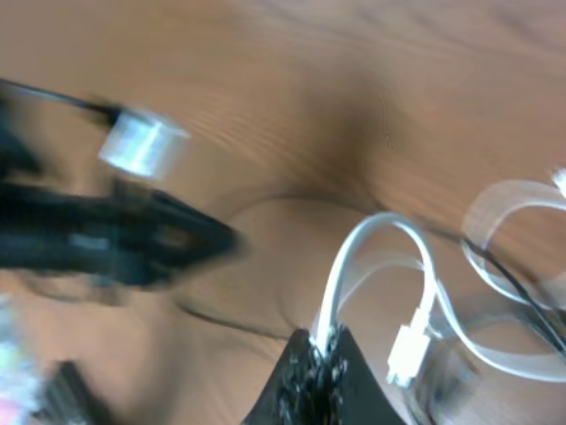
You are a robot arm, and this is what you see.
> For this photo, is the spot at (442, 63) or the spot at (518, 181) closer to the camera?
the spot at (518, 181)
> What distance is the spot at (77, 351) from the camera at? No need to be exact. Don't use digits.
sixty-four centimetres
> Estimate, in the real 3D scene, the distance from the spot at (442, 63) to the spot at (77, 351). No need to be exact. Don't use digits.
sixty-four centimetres
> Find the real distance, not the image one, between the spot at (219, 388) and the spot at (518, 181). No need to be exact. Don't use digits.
thirty-seven centimetres
